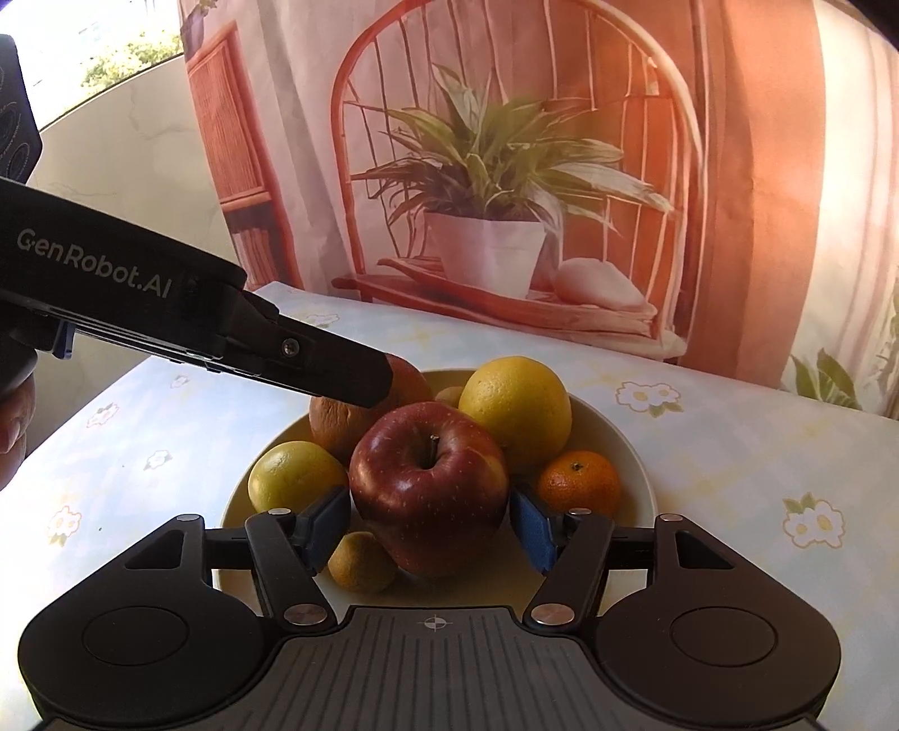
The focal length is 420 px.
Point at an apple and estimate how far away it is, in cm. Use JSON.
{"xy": [430, 478], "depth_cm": 12.0}
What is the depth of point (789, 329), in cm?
27.5
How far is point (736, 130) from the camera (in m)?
0.210
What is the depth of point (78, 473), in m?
0.261
